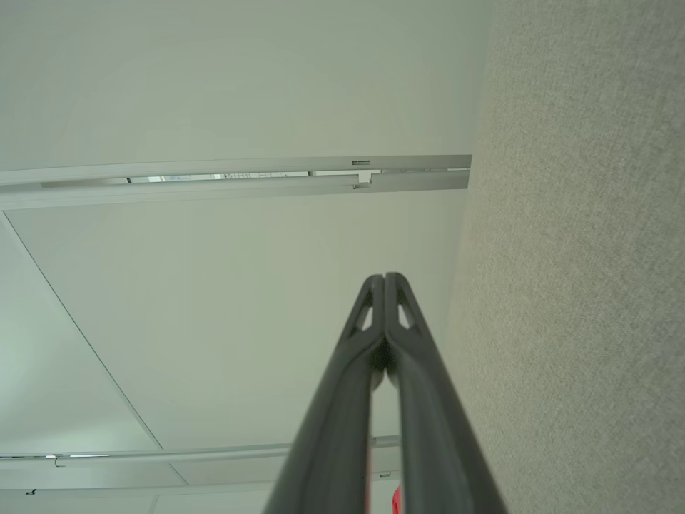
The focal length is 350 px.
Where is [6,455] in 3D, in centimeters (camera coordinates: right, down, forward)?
(-101.0, 59.5, 108.7)

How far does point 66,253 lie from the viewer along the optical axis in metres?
0.726

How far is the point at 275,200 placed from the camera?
2.216ft

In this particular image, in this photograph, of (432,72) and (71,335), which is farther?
(71,335)

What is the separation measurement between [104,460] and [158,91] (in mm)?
1109

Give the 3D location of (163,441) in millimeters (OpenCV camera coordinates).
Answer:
(-522, 540, 1063)

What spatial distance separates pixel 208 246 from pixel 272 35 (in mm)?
400

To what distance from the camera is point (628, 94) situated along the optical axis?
0.507ft

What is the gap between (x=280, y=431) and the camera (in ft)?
3.478

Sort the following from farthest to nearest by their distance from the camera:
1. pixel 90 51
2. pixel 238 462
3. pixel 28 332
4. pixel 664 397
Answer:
pixel 238 462, pixel 28 332, pixel 90 51, pixel 664 397

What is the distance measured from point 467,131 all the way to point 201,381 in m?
0.860

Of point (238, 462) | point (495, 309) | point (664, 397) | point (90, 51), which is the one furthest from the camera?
point (238, 462)

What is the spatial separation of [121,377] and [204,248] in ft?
1.503

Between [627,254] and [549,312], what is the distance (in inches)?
3.10

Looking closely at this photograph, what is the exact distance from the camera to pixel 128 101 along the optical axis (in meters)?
0.574

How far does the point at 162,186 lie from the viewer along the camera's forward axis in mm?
652

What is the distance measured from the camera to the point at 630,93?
15.4 centimetres

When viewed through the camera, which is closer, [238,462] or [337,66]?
[337,66]

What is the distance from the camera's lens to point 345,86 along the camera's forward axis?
568mm

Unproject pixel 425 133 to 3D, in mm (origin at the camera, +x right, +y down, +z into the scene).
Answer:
(149, -220, 617)

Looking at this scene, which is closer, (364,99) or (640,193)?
(640,193)

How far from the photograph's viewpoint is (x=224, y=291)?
782 mm

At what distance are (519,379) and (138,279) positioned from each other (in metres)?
0.746
